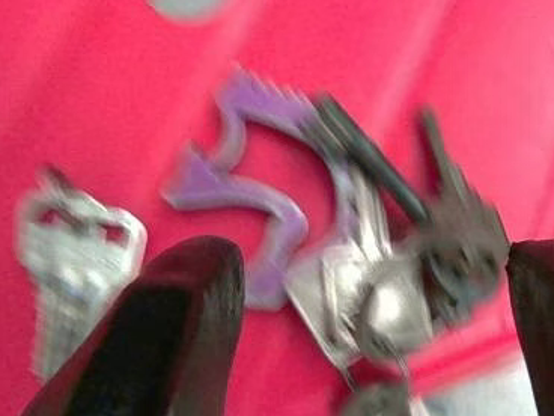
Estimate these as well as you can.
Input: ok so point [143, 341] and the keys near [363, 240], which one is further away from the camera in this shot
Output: the keys near [363, 240]
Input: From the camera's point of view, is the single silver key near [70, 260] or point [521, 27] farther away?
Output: point [521, 27]
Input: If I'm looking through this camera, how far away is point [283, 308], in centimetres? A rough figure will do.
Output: 15 cm
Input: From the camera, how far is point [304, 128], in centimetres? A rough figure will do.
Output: 15 cm
